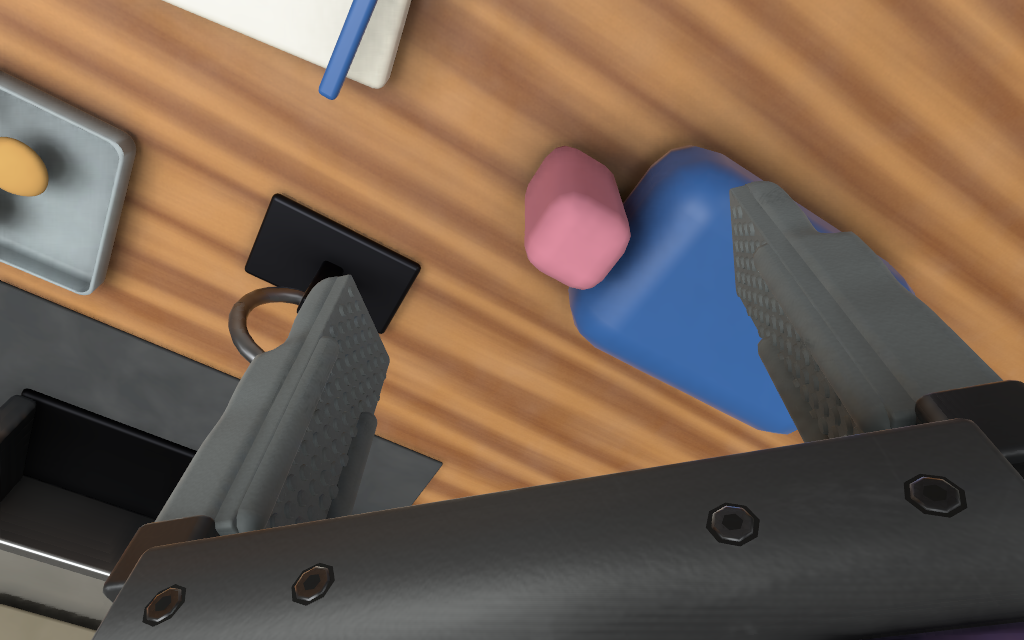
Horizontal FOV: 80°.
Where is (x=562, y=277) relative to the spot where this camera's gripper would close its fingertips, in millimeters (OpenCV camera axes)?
(19, -13, 181)

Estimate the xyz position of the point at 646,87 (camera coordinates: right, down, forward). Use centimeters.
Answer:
(8.1, -14.0, 37.1)

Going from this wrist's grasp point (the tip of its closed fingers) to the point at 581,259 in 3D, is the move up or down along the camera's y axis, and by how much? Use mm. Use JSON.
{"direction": "up", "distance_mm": 22}

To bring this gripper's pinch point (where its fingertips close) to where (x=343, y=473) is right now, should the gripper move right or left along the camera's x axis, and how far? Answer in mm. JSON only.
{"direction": "left", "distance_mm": 42}

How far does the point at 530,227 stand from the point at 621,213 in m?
0.049

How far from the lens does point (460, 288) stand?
45.4cm

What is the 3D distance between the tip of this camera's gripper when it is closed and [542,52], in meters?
0.255

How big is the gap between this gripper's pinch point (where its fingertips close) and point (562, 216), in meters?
0.169

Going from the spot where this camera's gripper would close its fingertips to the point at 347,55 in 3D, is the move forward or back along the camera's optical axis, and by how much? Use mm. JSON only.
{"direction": "forward", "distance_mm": 157}

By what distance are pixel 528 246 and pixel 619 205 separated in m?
0.056

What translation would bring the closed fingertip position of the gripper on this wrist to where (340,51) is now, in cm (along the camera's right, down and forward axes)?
(-9.4, -12.5, 15.6)

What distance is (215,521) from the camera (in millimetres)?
92

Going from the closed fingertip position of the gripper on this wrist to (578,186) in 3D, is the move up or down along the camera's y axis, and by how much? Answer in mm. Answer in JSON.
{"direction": "up", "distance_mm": 61}

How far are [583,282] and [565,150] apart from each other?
0.090m

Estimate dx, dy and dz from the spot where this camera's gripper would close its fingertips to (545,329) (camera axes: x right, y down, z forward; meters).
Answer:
(0.018, 0.017, 0.320)

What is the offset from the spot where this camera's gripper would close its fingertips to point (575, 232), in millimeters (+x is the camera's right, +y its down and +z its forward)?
(25, -35, 163)

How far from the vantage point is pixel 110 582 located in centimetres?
8.4

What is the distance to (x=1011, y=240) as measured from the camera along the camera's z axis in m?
0.423

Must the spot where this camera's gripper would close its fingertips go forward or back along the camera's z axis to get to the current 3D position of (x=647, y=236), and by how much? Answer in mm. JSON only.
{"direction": "forward", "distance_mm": 198}

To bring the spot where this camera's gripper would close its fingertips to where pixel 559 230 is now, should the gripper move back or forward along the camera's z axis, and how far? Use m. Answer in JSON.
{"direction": "forward", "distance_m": 0.165}
